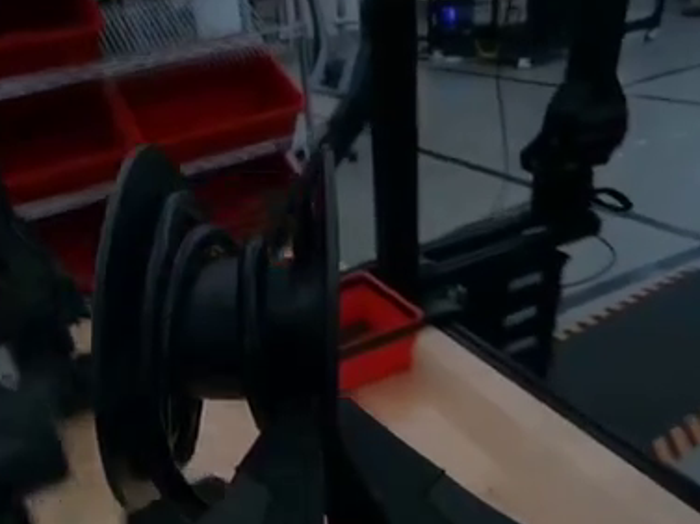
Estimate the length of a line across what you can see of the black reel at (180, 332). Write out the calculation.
True size ≈ 4.3 cm
Edge pixels: (93, 332), (335, 332)
Apparent size = 335 − 93 = 242 px
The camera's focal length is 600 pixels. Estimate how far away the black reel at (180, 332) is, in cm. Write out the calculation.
Distance from the camera = focal length × true size ÷ apparent size = 600 × 4.3 ÷ 242 = 10.7 cm
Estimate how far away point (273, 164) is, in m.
2.044
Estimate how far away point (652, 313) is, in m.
1.863
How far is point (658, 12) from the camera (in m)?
5.324
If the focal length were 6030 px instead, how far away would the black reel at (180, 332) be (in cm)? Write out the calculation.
Distance from the camera = focal length × true size ÷ apparent size = 6030 × 4.3 ÷ 242 = 107.1 cm
